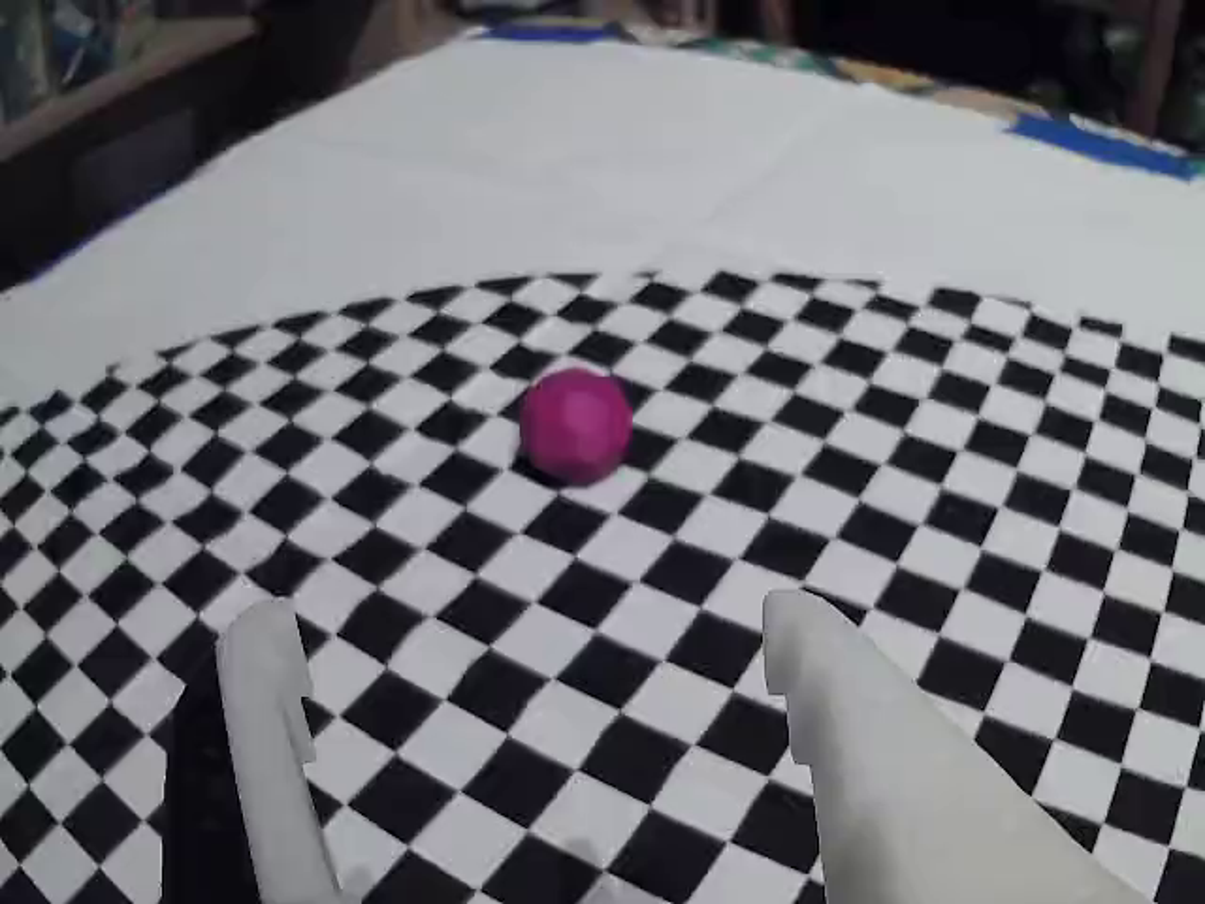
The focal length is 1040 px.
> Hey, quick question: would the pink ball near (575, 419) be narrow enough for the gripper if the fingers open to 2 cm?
no
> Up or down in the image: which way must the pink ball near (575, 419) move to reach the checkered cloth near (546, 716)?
down
